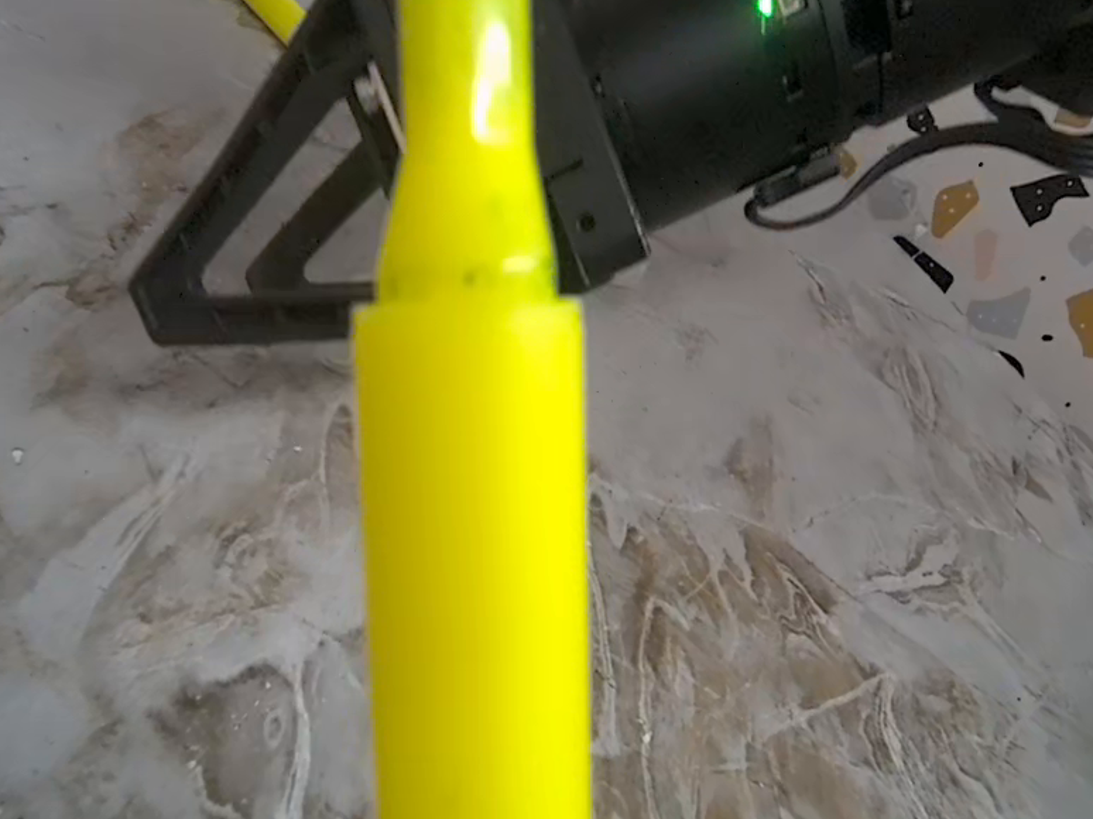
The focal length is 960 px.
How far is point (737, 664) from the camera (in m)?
0.323
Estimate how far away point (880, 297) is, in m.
0.586
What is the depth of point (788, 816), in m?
0.294
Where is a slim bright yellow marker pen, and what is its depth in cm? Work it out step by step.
Pixel: (483, 475)
Opposite edges: (366, 548), (587, 543)
Span in the image = sqrt((587 - 366)**2 + (548 - 543)**2) = 221 px
Actual span ~ 1.4 cm
Distance from the camera = focal length * actual span / span in the image = 960 * 1.4 / 221 = 6.1 cm
